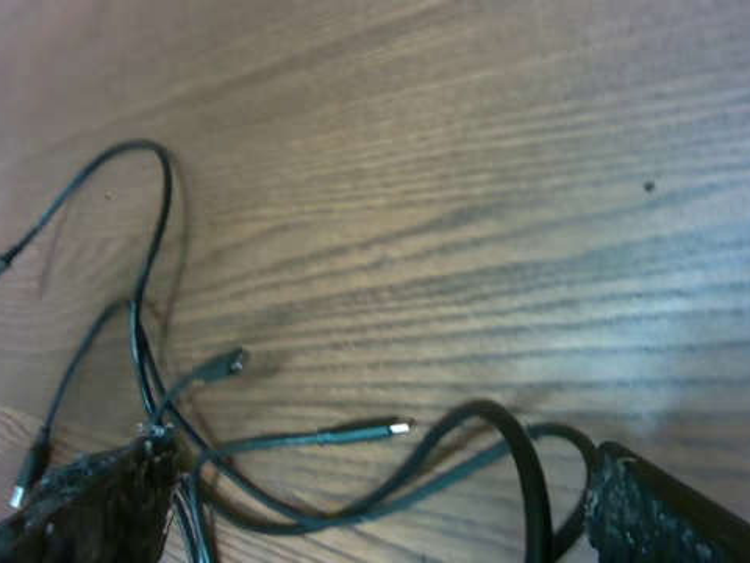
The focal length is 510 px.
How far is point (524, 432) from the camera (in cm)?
16.8
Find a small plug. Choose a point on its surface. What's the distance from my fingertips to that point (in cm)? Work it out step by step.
Where the fingertips would meet: at (386, 465), depth: about 9.5 cm
Small plug: at (36, 460), depth: about 32.4 cm
Forward = object depth - fingertip depth = 32.4 - 9.5 = 22.9 cm
Right of the fingertips: about -22.6 cm
Down from the fingertips: about 8.2 cm
Distance = sqrt(forward^2 + right^2 + down^2) = sqrt(22.9^2 + (-22.6)^2 + 8.2^2) = 33.2 cm
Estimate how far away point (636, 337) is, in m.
0.15
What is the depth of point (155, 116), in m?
0.33
